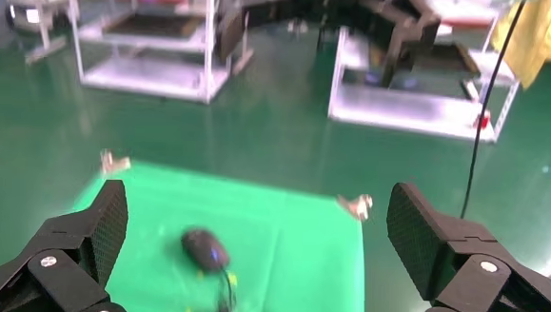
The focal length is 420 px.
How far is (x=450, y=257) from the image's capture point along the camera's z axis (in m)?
0.121

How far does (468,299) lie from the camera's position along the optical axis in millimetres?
96

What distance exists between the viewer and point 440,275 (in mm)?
128

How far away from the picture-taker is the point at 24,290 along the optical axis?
0.313 ft

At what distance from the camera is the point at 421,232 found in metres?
0.138

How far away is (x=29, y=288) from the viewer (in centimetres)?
9.6
